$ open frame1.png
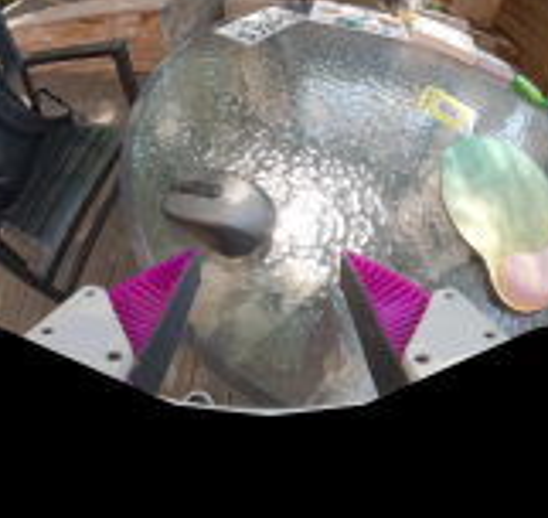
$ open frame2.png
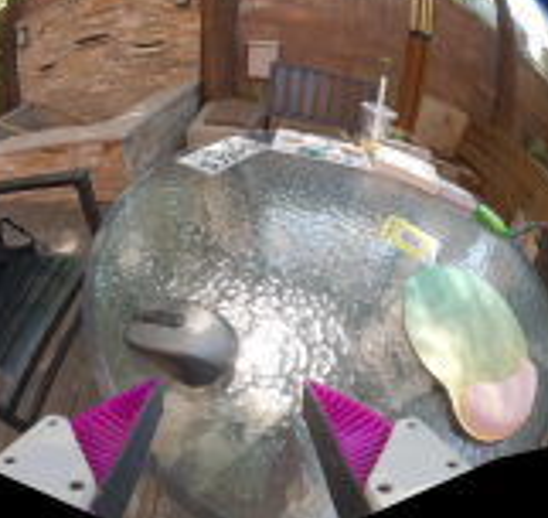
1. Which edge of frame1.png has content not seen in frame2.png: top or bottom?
bottom
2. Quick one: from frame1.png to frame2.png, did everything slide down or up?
down
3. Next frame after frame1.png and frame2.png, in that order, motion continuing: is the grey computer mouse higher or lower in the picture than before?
lower
